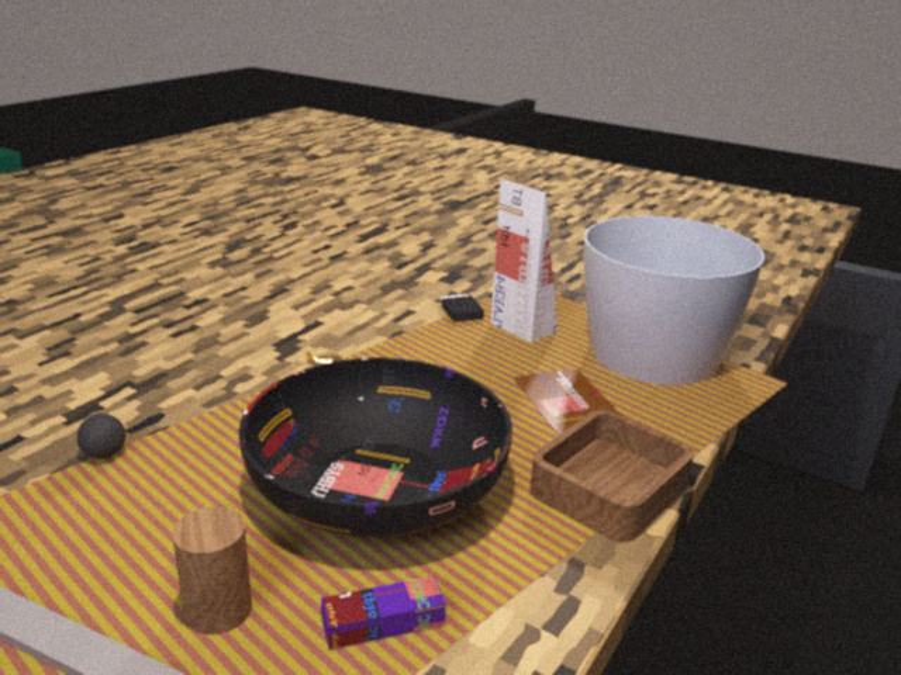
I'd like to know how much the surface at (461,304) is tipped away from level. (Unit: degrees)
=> 1°
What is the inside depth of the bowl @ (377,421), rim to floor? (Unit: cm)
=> 4.3 cm
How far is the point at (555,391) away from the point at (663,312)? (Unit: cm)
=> 9.5 cm
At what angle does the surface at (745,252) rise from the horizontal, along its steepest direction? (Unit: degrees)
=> 86°
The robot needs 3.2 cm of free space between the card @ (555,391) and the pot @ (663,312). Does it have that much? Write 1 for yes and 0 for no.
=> 0
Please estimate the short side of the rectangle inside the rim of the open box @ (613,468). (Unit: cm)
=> 6.1 cm
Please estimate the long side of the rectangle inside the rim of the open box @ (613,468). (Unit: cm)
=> 7.2 cm
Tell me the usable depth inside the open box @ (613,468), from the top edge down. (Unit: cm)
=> 2.0 cm
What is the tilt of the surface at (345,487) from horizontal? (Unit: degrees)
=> 0°
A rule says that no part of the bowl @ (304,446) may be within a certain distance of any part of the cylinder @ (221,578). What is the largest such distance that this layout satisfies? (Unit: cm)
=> 3.0 cm
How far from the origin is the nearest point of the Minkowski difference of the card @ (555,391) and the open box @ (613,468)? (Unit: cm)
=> 0.8 cm
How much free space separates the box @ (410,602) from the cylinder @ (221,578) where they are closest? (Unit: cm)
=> 3.5 cm
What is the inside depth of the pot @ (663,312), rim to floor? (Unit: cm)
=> 8.6 cm
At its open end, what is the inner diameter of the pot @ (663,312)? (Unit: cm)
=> 12.9 cm
